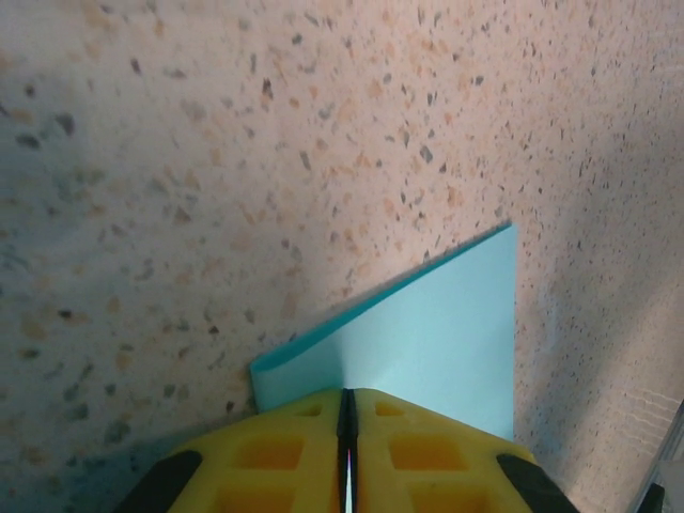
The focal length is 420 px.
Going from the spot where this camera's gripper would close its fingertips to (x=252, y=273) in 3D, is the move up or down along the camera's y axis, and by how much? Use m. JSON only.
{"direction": "up", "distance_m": 0.031}

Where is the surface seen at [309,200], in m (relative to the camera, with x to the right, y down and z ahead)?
(-0.006, -0.011, 0.080)

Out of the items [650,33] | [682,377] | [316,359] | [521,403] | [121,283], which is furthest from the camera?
[682,377]

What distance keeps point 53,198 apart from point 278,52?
0.042 meters

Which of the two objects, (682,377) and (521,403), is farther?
(682,377)

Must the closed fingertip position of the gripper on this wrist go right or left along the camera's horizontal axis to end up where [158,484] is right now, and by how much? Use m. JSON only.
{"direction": "left", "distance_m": 0.026}

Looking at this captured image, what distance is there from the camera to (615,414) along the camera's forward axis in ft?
0.883

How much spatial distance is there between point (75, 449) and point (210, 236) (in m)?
0.037

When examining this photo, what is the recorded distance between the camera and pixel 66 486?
60 millimetres

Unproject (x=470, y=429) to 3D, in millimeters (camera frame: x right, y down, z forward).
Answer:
(22, 30, 71)

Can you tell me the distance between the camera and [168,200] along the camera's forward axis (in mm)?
63

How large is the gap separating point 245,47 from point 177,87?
1.3 centimetres

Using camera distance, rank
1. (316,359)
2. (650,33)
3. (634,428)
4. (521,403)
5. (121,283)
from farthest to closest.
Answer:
(634,428)
(650,33)
(521,403)
(316,359)
(121,283)

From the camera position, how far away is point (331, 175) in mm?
82

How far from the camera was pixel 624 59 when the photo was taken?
0.570 feet

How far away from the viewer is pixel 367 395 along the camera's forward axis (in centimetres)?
8.3

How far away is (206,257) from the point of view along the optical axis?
6.8 centimetres

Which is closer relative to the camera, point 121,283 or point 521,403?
point 121,283

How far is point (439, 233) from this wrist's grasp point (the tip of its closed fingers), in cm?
5.0

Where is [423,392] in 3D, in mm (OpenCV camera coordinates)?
(23, 39, 117)

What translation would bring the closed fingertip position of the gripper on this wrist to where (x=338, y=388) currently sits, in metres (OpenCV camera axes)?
(-0.002, -0.005, 0.000)

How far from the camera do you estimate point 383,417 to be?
0.074 metres

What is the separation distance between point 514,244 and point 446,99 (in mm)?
59

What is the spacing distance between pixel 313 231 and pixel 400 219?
0.083 feet

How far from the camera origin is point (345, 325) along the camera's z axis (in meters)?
0.091

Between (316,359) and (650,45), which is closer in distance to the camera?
(316,359)

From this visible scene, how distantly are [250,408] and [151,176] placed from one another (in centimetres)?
4.6
